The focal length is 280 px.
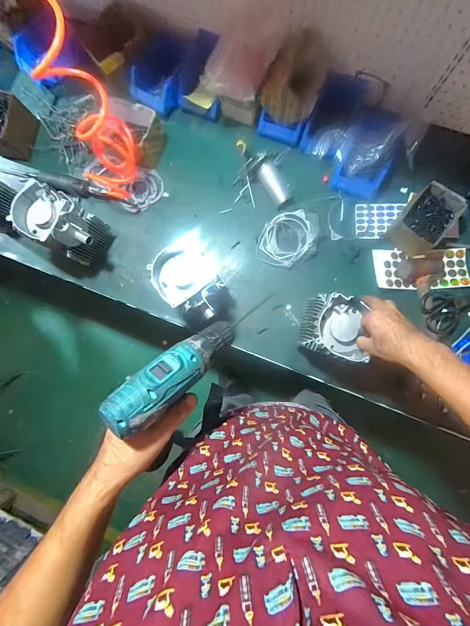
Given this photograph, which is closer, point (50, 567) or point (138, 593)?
point (138, 593)

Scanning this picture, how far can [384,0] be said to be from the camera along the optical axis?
0.531 metres

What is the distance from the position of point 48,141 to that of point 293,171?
0.745 metres

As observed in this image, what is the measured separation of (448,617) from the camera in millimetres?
152

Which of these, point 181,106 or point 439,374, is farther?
point 181,106

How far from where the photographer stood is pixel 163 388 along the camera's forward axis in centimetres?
30.0

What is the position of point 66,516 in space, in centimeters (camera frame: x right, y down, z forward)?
(-17.3, 20.9, 29.2)

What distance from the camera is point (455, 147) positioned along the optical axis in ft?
2.346

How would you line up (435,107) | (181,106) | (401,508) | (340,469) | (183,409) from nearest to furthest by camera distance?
(401,508) → (340,469) → (183,409) → (435,107) → (181,106)

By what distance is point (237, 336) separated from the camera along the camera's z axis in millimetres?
764

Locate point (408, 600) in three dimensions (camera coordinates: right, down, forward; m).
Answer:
(0.099, 0.164, 0.160)

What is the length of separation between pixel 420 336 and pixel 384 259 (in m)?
0.365

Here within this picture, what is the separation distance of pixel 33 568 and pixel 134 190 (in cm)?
79.1

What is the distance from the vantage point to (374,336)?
467 millimetres

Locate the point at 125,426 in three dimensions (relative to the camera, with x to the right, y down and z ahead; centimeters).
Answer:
(-10.6, 11.1, 27.5)

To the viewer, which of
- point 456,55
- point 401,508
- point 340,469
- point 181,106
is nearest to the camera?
point 401,508

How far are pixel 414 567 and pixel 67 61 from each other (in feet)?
4.065

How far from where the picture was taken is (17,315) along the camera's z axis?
158.8cm

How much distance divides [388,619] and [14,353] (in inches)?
78.02

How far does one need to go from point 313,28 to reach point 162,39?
41.7 cm

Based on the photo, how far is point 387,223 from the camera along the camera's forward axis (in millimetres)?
737

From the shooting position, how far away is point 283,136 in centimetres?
76.1

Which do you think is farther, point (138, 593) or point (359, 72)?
point (359, 72)
